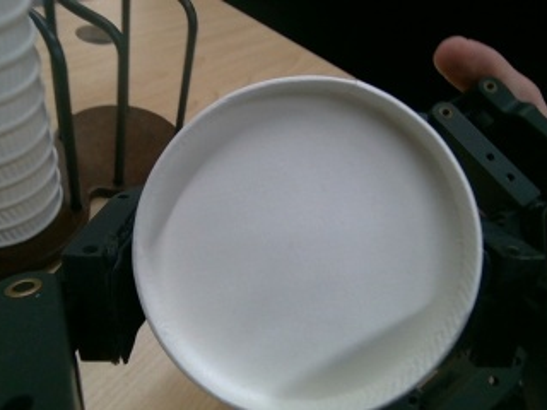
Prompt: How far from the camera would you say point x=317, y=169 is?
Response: roughly 78 mm

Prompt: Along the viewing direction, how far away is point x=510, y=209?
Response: roughly 140 mm

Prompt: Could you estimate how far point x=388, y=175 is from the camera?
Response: roughly 79 mm

